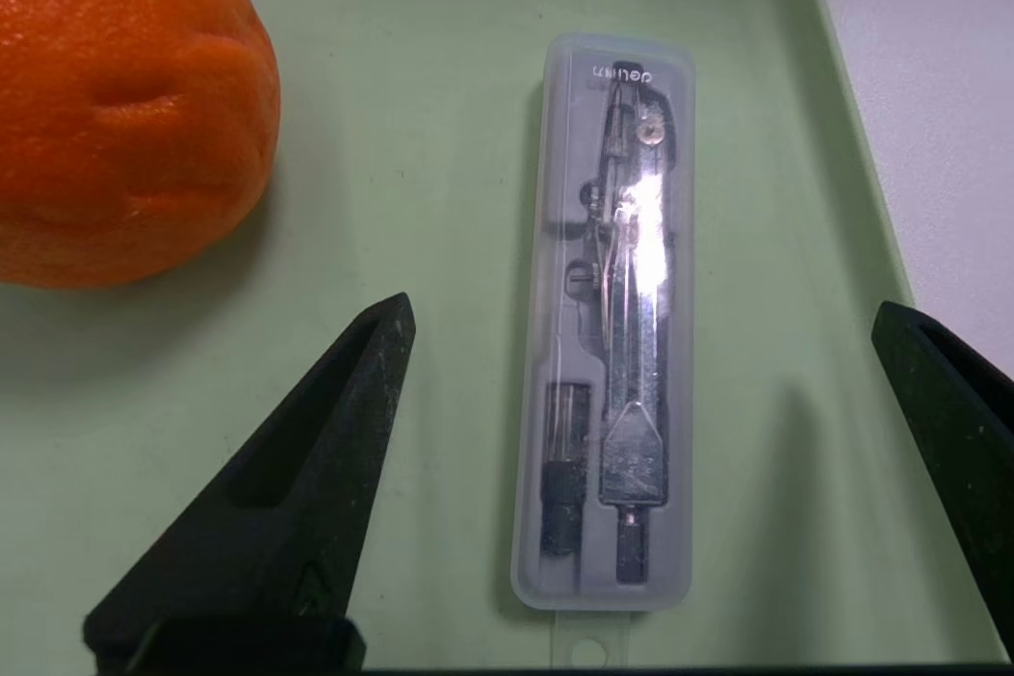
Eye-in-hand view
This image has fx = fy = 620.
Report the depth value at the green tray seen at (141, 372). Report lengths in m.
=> About 0.132 meters from the camera.
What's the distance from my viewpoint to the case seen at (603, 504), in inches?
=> I'd estimate 4.9 inches.
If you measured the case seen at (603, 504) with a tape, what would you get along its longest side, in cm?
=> 12.9 centimeters or so.
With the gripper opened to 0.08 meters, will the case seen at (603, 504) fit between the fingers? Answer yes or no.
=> Yes
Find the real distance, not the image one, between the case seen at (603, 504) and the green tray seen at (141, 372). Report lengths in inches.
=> They're about 4.0 inches apart.
